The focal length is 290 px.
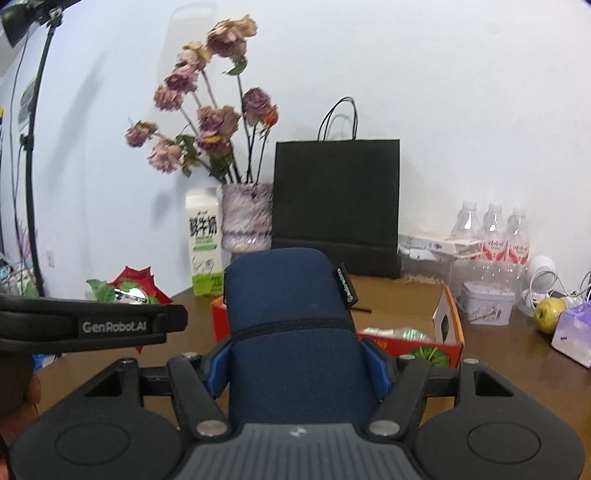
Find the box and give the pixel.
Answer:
[448, 335]

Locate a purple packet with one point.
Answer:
(584, 333)

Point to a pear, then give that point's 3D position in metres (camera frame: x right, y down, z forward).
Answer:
(549, 314), at (0.452, 0.115, 0.362)

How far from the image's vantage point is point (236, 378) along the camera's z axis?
0.353 ft

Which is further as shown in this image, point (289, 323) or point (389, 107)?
point (389, 107)

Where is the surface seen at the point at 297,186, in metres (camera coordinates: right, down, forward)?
(0.004, -0.104, 0.568)

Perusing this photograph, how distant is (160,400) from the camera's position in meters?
0.269

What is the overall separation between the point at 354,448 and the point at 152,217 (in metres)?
0.929

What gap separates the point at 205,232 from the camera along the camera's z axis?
0.600 metres

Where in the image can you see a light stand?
(30, 146)

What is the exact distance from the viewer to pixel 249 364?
10.9cm

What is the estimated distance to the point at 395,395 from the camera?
0.065m

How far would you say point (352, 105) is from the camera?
0.607m

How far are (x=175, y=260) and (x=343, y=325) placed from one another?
808 millimetres

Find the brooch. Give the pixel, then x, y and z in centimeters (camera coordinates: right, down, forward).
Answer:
[130, 290], at (-11.5, 3.2, 17.9)

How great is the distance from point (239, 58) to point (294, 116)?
0.258 metres

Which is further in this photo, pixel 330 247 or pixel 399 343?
pixel 330 247

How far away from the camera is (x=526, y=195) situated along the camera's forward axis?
19.59 inches

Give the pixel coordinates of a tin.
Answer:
(486, 307)

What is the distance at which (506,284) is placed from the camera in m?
0.495

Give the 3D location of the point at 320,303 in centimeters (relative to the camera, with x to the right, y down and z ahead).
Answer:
(1.2, 2.9, 13.4)

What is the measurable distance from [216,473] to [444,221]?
64.2cm

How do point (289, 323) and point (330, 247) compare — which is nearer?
point (289, 323)
